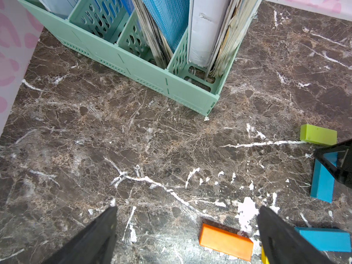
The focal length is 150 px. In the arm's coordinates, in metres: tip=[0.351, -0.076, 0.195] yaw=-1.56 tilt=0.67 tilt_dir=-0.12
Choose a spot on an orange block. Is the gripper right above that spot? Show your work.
Orange block: pixel (225, 241)
Where the gripper would land: (177, 181)
Error right in the image ≈ 0.082 m
Error up in the image ≈ -0.094 m
Image right, in the arm's axes = (cos(yaw), sin(yaw)) = (cos(-1.56), sin(-1.56)) = (0.011, -1.000)
Image up, in the arm's axes = (-sin(yaw), cos(yaw)) = (1.000, 0.011)
Move = error right × image right + error up × image up = 0.082 × (0.011, -1.000) + (-0.094) × (1.000, 0.011) = (-0.093, -0.083) m
Target = tip + move = (0.351, -0.076) + (-0.093, -0.083) = (0.258, -0.159) m
Distance to move = √((-0.093)² + (-0.083)²) = 0.125 m
Lined up (within 0.02 m)? 0.125 ≥ 0.02, so no
